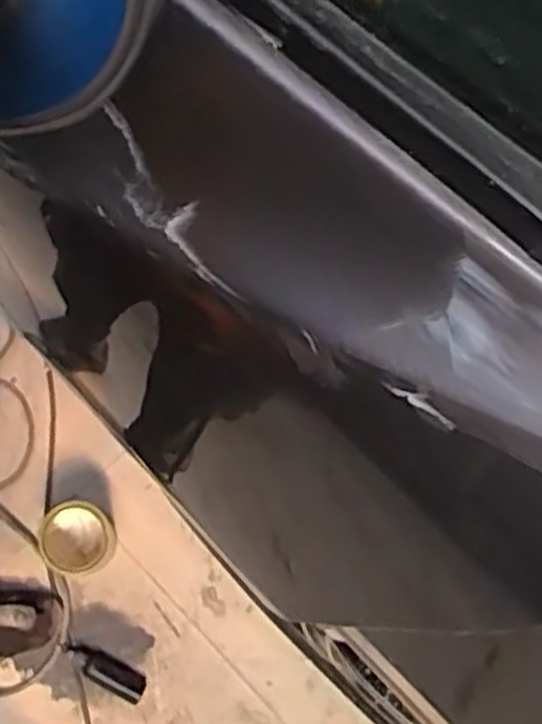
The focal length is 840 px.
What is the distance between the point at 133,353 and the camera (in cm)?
187.6

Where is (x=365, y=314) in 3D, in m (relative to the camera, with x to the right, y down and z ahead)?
(0.038, -0.020, 0.347)

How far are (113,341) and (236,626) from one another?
760 millimetres

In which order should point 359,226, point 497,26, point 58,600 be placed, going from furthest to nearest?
point 58,600, point 359,226, point 497,26

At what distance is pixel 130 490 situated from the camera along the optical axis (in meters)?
1.394

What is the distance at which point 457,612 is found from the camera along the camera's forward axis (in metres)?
0.412

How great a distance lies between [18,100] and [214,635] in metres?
1.154

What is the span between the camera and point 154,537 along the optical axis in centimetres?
138.2

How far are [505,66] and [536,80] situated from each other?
0.037 ft

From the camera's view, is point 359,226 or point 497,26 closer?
point 497,26

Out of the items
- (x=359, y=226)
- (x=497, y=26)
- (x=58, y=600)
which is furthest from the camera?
(x=58, y=600)

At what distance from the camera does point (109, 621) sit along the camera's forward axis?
135.8cm

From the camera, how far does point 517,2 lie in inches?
10.75

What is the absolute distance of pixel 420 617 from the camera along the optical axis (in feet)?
1.413

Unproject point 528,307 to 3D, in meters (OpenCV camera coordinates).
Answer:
(0.093, -0.020, 0.314)

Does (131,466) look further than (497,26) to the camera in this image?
Yes

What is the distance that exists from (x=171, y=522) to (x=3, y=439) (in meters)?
0.324

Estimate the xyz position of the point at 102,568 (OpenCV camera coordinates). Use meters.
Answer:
(-0.281, 0.339, 1.367)

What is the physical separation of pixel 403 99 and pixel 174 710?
124.3cm

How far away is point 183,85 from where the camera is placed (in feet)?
1.279

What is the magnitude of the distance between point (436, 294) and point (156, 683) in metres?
1.179

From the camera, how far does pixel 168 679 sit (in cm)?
135.0
